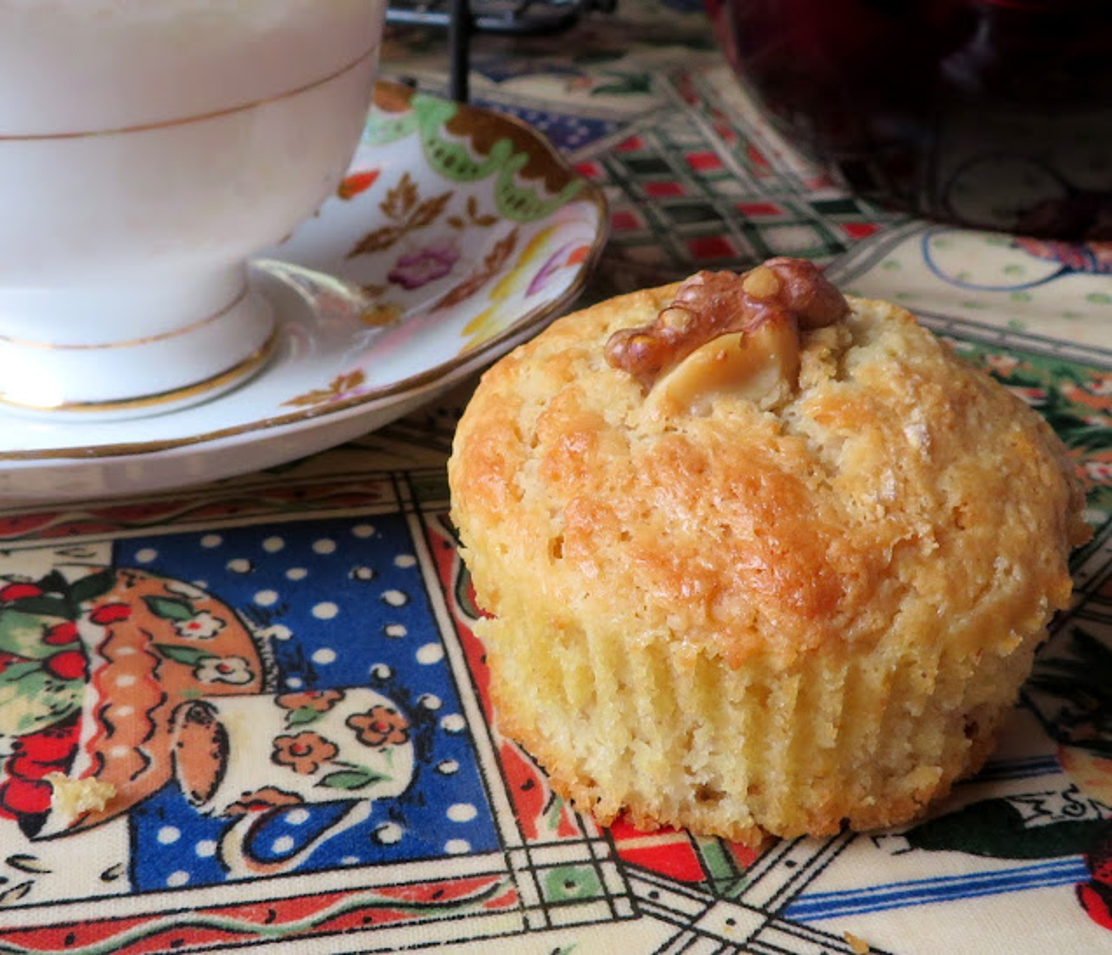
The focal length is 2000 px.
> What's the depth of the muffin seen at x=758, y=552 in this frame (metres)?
About 0.219 metres.
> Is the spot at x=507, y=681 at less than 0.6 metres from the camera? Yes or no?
yes
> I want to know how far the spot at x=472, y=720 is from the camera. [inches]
Depth: 9.8 inches.
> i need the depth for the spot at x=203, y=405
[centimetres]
It's roughly 29.7 centimetres from the lens.
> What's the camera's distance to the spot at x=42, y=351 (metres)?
I'd say 0.290 metres.
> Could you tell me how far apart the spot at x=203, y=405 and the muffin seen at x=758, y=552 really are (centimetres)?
It's about 11.0 centimetres.
